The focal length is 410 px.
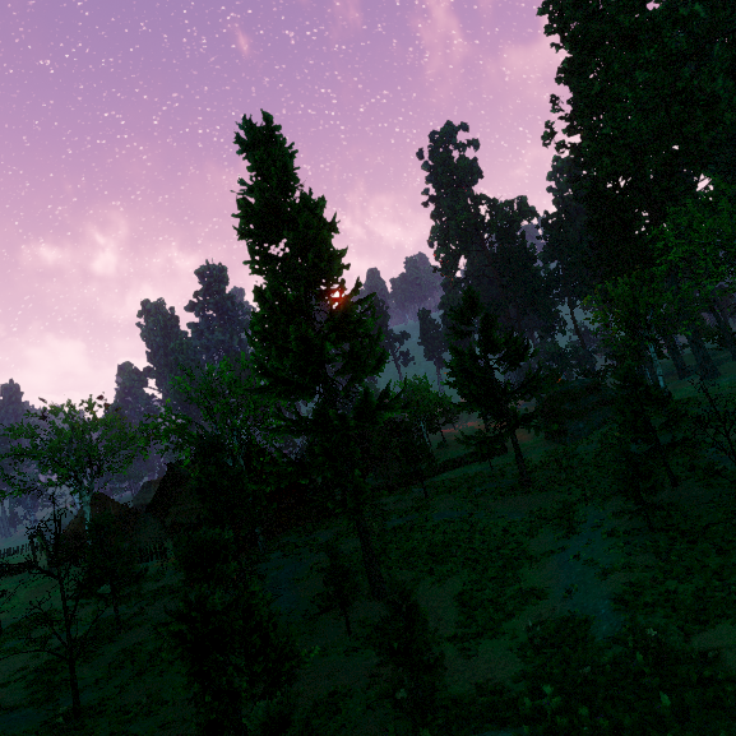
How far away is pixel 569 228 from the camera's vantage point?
66775 millimetres

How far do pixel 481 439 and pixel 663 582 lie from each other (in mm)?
14070

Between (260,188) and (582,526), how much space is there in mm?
22783

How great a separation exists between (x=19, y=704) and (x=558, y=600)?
20418 millimetres

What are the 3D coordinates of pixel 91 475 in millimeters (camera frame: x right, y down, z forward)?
(-28077, 10885, 41947)

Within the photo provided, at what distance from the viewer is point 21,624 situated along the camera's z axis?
27.0m

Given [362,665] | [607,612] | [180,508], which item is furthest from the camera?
[180,508]

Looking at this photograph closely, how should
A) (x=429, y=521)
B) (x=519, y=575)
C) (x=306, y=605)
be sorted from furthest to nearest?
1. (x=429, y=521)
2. (x=306, y=605)
3. (x=519, y=575)

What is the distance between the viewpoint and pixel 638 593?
508 inches

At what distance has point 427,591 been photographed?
19.3 metres

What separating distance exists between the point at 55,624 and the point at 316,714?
2259cm

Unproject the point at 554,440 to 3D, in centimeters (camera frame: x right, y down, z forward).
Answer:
(1743, 679, 3790)

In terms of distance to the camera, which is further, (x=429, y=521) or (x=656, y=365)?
(x=656, y=365)

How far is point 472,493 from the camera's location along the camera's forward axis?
97.6 feet

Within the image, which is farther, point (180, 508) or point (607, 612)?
point (180, 508)

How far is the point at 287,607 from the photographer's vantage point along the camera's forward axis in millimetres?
20022

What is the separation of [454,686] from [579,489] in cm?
1613

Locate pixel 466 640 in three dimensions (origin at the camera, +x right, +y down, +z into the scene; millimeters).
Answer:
(3539, 9796, 14643)

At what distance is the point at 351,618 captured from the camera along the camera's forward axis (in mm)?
18519

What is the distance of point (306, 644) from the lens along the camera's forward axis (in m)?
17.0

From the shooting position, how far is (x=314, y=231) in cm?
1895

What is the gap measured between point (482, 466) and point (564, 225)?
1818 inches

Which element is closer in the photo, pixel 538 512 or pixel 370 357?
pixel 370 357
